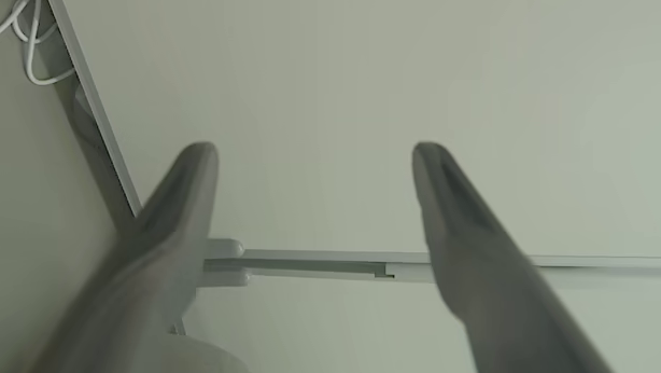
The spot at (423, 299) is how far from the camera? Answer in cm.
around 97.8 centimeters
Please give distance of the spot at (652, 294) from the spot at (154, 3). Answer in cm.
around 90.2 centimeters
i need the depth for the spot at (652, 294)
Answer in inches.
around 35.1 inches
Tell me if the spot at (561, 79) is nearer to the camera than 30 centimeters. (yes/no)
no
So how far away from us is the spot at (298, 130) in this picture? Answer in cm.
around 77.0 centimeters
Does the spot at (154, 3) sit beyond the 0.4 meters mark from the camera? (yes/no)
yes
